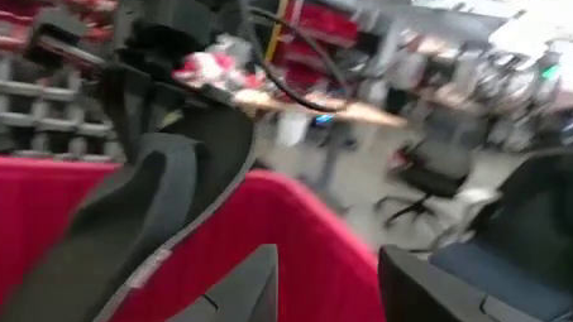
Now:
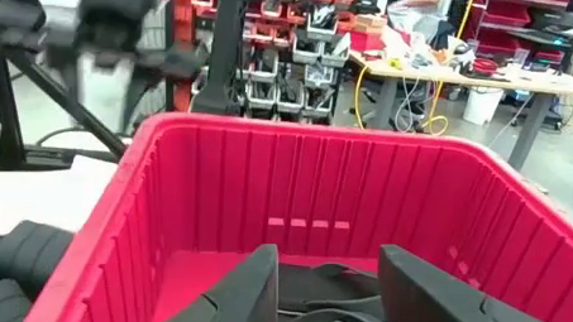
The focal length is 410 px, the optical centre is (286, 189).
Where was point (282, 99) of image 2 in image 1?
[85, 119]
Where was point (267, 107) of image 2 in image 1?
[66, 131]
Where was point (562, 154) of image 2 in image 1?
[359, 171]
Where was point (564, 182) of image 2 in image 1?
[363, 195]
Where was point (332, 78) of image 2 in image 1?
hidden
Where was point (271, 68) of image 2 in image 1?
[69, 87]
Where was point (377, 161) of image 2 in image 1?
hidden
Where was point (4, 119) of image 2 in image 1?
out of view
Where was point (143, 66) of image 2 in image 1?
out of view
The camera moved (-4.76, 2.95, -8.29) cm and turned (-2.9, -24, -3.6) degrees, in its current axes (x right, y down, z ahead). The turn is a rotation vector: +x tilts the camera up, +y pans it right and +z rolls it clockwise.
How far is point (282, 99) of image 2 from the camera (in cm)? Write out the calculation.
In image 1: (85, 119)
Lens distortion: small
Corrected for the turn = (85, 119) rotated by (2.9, 24, 3.6) degrees = (275, 99)
Disparity in x = 275 - 282 = -7 px, too small to triangulate
Depth ≈ 243.0 cm
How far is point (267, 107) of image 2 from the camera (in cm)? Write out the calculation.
In image 1: (66, 131)
Lens distortion: small
Corrected for the turn = (66, 131) rotated by (2.9, 24, 3.6) degrees = (259, 110)
Disparity in x = 259 - 267 = -8 px, too small to triangulate
Depth ≈ 237.5 cm
